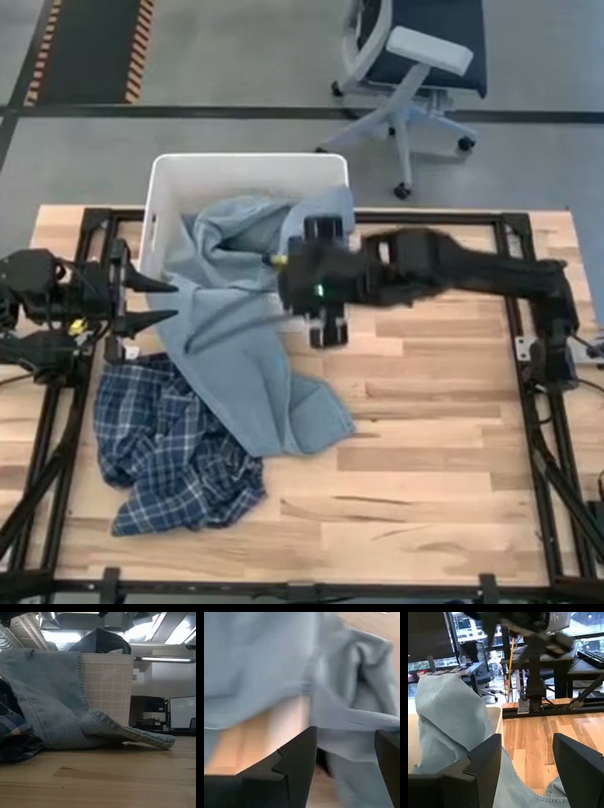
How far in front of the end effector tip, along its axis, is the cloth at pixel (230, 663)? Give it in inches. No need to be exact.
Around 8 in
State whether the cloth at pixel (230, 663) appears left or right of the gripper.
Left
